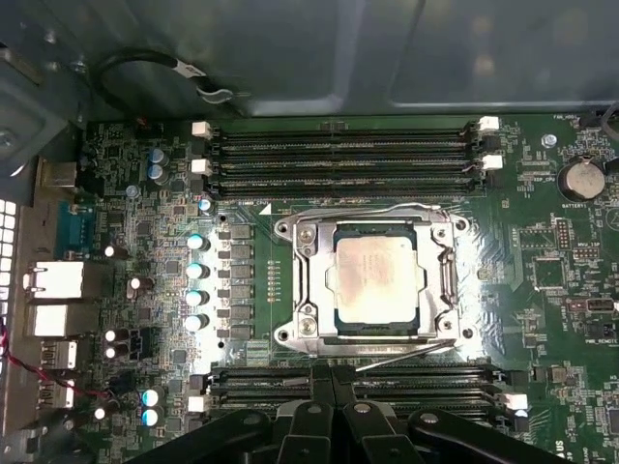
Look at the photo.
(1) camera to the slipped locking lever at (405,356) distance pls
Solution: 19.3 cm
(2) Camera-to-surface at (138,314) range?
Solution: 19.9 cm
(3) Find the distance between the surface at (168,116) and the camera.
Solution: 21.2 cm
